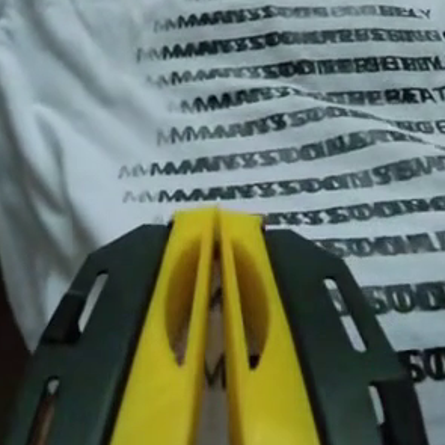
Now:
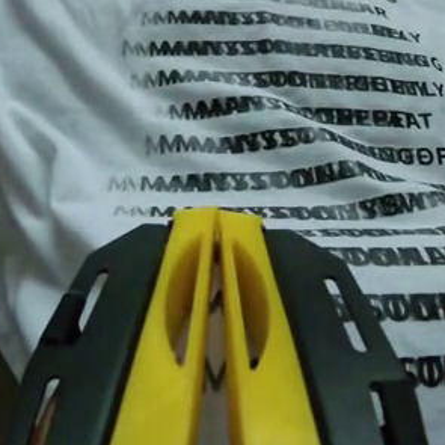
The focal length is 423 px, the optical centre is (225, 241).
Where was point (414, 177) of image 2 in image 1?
[433, 142]
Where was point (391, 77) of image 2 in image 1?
[402, 55]
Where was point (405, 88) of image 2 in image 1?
[416, 65]
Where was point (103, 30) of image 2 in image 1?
[118, 41]
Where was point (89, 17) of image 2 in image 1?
[105, 29]
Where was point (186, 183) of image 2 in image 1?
[195, 166]
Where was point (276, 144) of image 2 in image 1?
[286, 124]
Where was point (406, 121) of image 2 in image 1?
[420, 96]
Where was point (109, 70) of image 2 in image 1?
[124, 75]
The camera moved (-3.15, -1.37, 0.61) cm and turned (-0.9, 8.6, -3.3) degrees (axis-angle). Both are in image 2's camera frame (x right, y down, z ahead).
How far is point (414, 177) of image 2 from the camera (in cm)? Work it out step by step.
In image 1: (433, 142)
Lens distortion: too large to triangulate
Depth by eye ≈ 29.0 cm
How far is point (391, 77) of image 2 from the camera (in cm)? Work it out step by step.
In image 1: (402, 55)
Lens distortion: too large to triangulate
Depth by eye ≈ 31.0 cm
